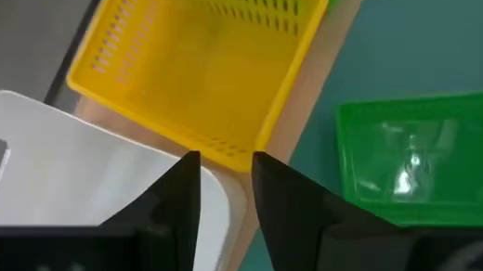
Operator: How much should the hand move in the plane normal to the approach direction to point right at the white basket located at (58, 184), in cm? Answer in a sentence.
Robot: In the gripper's own frame, pointing the fingers straight at the white basket located at (58, 184) calls for a shift of 12.5 centimetres left and 8.3 centimetres down.
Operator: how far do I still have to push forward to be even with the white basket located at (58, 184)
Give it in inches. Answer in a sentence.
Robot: Projected onto the approach axis, the distance from the fingertips to the white basket located at (58, 184) comes to 4.4 inches.
